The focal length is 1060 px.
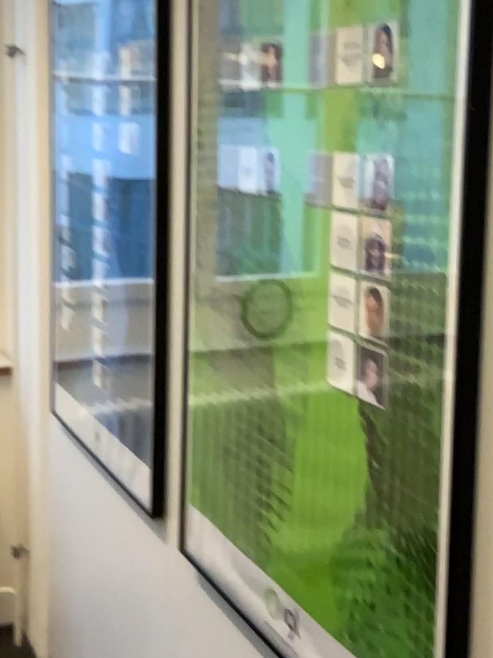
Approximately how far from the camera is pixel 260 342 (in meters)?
1.71

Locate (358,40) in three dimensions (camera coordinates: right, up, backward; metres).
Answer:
(0.15, 0.38, -1.36)

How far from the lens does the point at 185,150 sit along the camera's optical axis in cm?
190

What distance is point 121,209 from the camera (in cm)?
237

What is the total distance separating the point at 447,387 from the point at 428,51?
39cm

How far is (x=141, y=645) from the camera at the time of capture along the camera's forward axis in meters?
2.44

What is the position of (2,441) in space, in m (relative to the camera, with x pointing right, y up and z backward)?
(-0.80, -0.36, -3.60)

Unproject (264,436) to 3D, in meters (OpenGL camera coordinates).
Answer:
(0.03, -0.17, -1.72)

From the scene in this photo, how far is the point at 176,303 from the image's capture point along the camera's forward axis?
1983mm

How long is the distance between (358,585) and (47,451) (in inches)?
72.6

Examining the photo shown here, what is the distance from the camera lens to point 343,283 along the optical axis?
4.67ft

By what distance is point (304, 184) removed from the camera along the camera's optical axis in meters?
1.53

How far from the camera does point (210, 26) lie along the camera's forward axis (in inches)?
71.5

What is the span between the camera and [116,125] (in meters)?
2.38

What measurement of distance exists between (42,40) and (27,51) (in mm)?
47
